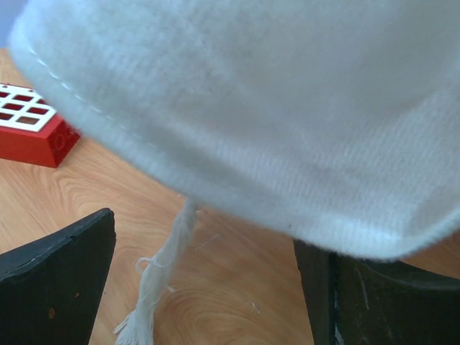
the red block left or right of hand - Left.
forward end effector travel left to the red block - 0.110 meters.
